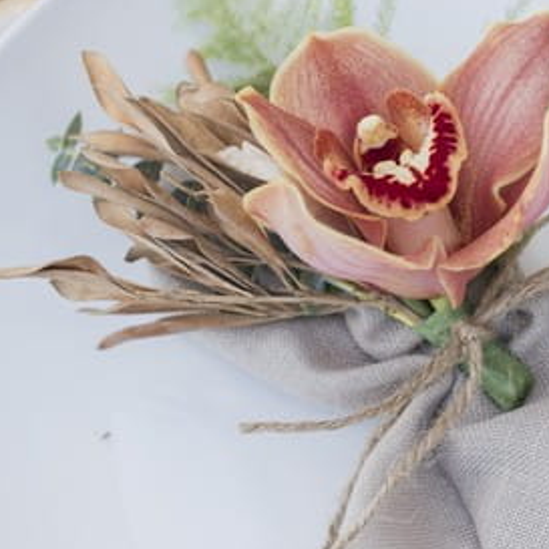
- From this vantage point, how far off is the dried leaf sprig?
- 60.9 cm
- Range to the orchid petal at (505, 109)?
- 56.9 cm
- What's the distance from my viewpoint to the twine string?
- 59.1 cm
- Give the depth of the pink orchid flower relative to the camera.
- 56.3 cm
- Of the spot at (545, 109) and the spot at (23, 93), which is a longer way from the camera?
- The spot at (23, 93)
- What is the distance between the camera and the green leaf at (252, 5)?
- 65.6 cm
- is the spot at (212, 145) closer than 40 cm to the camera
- Nope
